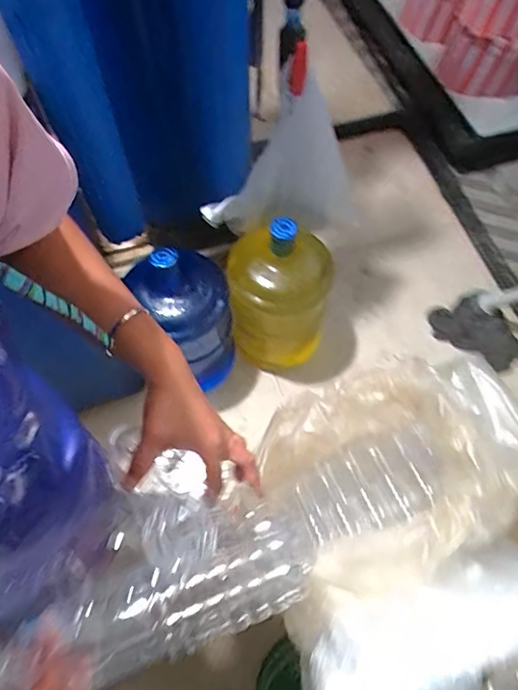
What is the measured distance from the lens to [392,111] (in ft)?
6.411

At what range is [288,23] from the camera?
80.1 cm

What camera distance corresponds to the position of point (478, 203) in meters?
1.786

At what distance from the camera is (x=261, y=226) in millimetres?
1096

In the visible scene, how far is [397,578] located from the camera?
68.8cm

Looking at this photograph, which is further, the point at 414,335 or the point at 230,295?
the point at 414,335

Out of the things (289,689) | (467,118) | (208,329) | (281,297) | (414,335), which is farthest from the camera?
(467,118)

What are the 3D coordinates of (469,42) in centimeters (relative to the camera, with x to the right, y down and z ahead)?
(65.1, -93.6, 144.7)

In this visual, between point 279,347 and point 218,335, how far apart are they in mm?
159

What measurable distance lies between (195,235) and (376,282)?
0.595m

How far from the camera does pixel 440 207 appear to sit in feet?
5.639

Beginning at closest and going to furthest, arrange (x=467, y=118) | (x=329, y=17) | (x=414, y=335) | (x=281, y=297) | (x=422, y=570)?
(x=422, y=570), (x=281, y=297), (x=414, y=335), (x=467, y=118), (x=329, y=17)

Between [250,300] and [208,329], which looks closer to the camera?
[250,300]

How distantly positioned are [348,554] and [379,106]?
1.954m

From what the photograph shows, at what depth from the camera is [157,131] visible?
97.0 cm

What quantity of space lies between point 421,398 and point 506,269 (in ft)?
3.025

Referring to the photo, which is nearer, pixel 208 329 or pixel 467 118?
pixel 208 329

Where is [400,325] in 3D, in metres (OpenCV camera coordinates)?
(0.442, -0.059, 1.457)

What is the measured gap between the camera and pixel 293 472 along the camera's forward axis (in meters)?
1.061

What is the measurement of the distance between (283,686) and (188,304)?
0.735 m

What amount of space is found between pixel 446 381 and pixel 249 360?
2.048 feet

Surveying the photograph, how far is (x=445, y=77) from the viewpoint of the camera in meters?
1.766

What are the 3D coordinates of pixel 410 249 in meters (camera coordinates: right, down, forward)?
(0.495, -0.311, 1.531)
